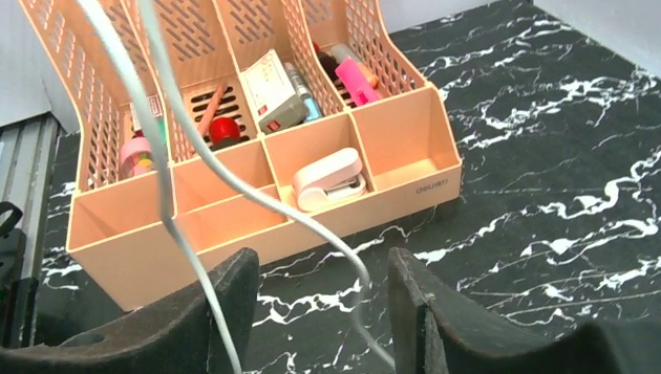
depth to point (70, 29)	51.4cm
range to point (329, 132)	40.8cm
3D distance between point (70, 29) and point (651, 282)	61.6cm
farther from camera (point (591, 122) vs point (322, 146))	point (591, 122)
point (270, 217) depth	40.4cm
